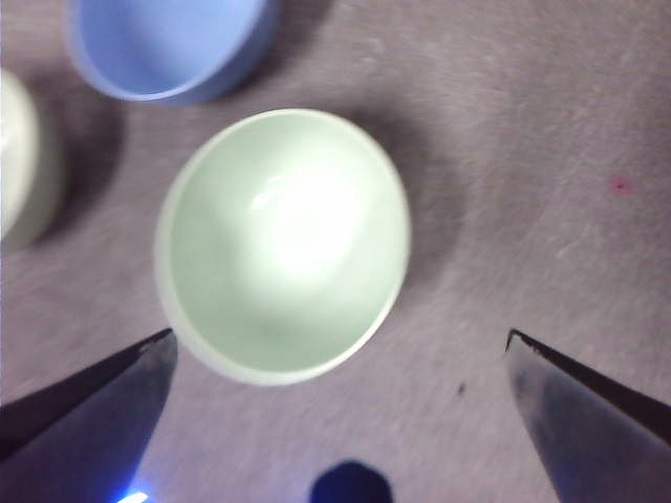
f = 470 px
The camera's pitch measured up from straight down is 18°.
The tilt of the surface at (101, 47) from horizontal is 65°.
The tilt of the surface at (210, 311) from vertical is 27°.
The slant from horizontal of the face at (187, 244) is 68°.
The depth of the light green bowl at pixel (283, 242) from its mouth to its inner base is 5.3 cm.
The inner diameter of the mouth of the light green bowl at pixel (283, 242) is 13.1 cm.
